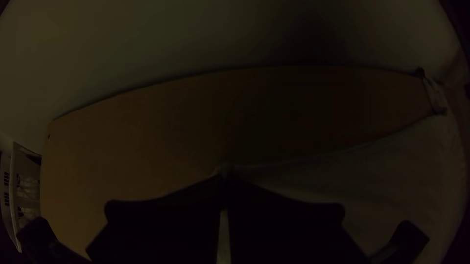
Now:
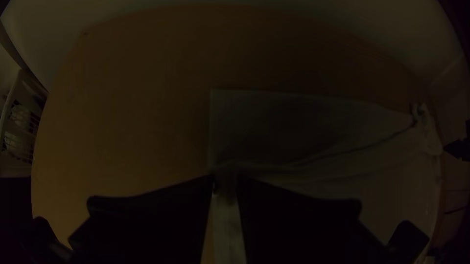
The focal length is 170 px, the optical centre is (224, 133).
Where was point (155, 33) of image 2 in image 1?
[113, 170]
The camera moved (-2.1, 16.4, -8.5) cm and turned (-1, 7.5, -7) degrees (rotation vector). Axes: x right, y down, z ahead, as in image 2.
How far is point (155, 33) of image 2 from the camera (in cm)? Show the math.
Match in image 1: (113, 170)
Lens distortion: too large to triangulate
Estimated depth: about 20.0 cm
